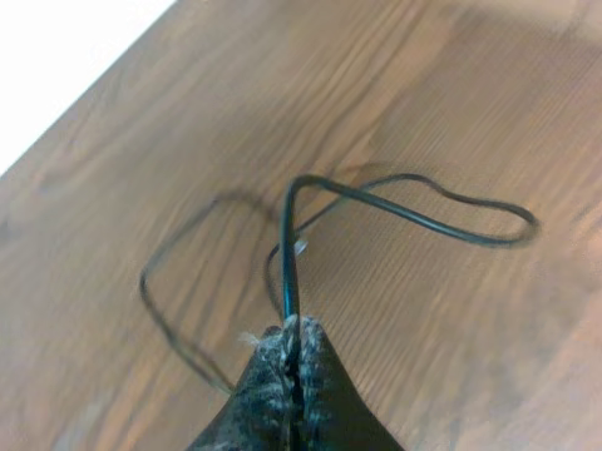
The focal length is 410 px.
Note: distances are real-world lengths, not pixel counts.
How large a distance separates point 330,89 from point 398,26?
9.5 cm

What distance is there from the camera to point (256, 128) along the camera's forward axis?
15.49 inches

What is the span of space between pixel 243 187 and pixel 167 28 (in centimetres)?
27.0

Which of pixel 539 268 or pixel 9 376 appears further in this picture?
pixel 9 376

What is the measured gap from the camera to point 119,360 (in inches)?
12.98

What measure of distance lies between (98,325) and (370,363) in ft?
0.770

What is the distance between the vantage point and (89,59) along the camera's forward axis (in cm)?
46.8

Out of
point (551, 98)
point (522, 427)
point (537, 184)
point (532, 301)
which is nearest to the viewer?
point (522, 427)

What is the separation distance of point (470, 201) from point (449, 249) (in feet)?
0.141

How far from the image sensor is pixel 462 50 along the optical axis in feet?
1.218

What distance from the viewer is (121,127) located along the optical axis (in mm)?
442

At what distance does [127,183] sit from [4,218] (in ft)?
0.508

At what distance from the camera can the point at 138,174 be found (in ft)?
1.336

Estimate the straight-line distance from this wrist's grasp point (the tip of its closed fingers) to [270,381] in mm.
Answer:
27

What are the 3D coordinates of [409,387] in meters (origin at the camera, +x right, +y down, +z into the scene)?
(0.072, 0.108, 0.272)

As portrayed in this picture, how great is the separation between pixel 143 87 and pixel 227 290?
10.89 inches

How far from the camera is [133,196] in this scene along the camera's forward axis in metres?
0.398

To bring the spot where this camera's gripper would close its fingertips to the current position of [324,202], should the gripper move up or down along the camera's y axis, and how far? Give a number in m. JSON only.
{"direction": "up", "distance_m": 0.054}

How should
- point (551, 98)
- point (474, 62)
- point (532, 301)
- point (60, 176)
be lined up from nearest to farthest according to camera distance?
1. point (532, 301)
2. point (551, 98)
3. point (474, 62)
4. point (60, 176)

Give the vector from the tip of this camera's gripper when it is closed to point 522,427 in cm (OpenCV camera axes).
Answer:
(13.7, 8.8, 15.5)

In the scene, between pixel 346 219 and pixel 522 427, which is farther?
pixel 346 219

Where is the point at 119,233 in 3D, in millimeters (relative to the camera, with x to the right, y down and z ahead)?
(-174, 8, 383)

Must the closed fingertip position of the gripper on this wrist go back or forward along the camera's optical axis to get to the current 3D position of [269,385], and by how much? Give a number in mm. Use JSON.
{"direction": "back", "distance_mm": 28}

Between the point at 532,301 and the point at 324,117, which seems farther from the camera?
the point at 324,117

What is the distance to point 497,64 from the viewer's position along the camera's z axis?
35.6 centimetres

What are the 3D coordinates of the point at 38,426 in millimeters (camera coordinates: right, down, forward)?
(-216, 166, 324)

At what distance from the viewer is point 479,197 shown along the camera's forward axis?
0.313 m
